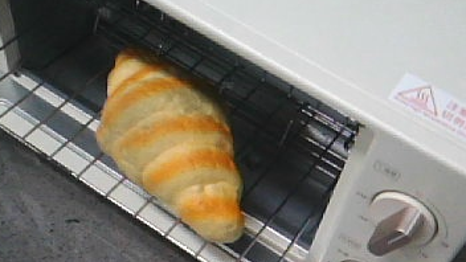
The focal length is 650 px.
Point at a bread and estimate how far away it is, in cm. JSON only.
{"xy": [163, 131], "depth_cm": 38.2}
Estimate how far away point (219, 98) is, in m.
0.41
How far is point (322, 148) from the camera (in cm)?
50.6
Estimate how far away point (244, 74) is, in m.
0.53
